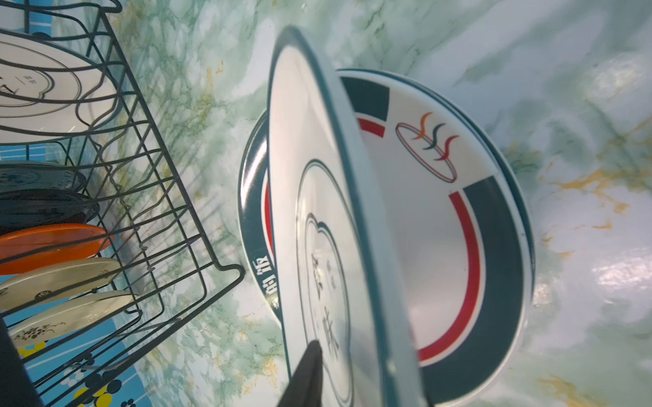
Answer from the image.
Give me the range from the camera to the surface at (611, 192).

I'd estimate 9.6 cm.

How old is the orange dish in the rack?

Can't tell its age from a photo

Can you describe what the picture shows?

A white plate is tilted up over other plates with red and dark bands on a marbled surface, beside a wire rack holding more dishes.

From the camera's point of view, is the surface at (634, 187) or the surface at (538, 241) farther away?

That's the surface at (538, 241).

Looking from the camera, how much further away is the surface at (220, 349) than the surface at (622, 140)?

The surface at (220, 349) is 27.7 cm farther back.

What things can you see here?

Plates, a wire dish rack, a marbled surface

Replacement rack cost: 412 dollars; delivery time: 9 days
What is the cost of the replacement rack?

412 dollars

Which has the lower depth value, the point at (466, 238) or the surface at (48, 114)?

The point at (466, 238), by the look of it.

